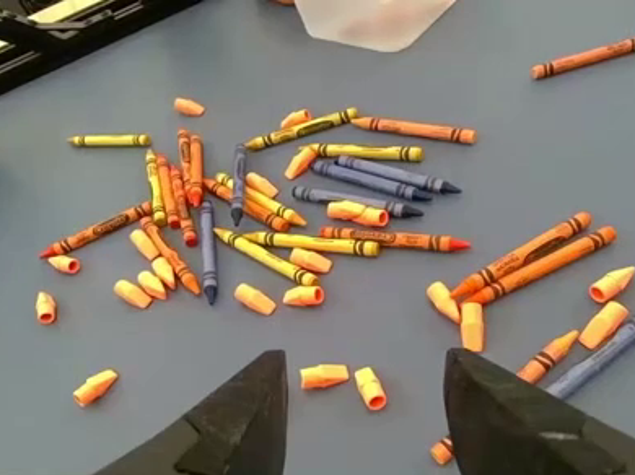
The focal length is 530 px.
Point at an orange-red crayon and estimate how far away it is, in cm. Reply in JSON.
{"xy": [590, 243], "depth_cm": 28.0}
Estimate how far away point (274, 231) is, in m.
0.353
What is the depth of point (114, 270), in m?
0.369
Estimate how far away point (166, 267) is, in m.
0.346
